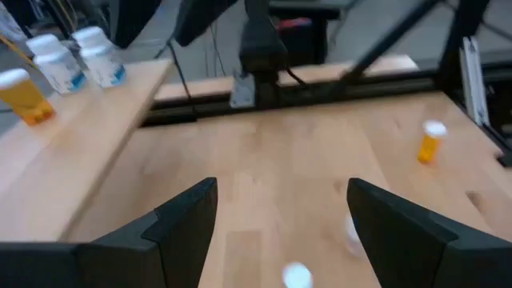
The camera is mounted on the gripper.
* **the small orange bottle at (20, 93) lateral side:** left
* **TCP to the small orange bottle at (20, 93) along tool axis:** 24.5 centimetres
